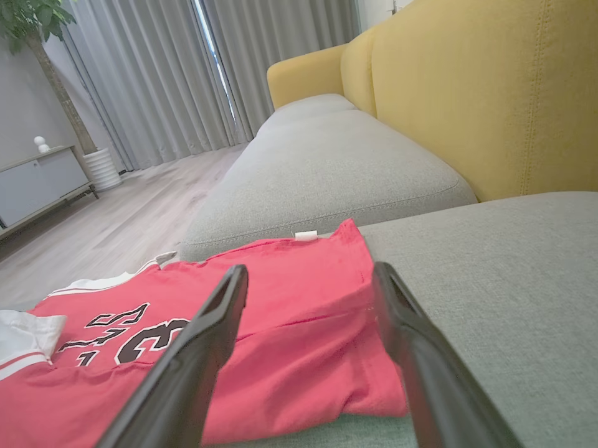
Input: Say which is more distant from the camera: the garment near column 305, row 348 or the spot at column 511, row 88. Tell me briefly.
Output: The spot at column 511, row 88 sits farther back.
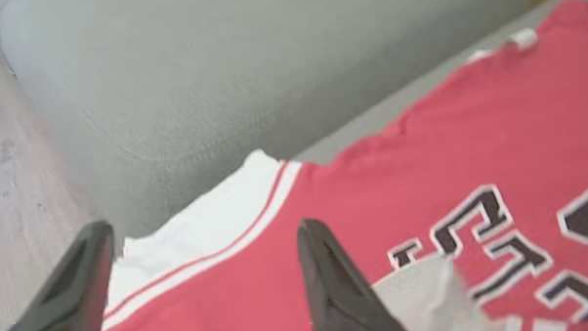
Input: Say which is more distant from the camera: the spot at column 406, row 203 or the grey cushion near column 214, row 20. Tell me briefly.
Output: The grey cushion near column 214, row 20 sits farther back.
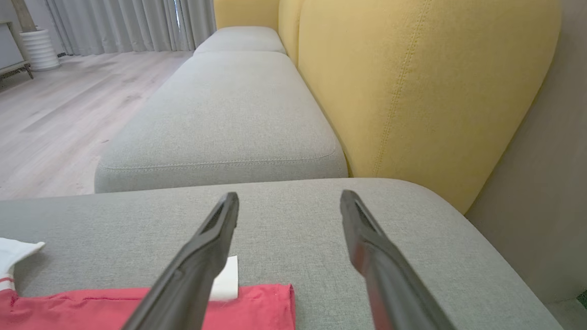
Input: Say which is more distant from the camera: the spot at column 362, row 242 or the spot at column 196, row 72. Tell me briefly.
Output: The spot at column 196, row 72 sits farther back.
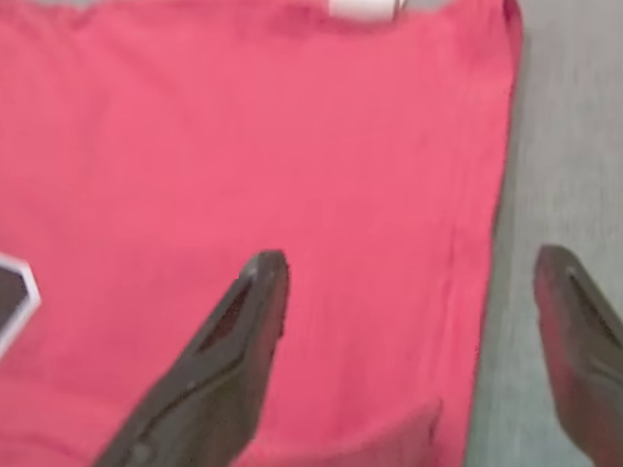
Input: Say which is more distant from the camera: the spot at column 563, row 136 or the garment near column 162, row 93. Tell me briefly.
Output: The garment near column 162, row 93 sits farther back.
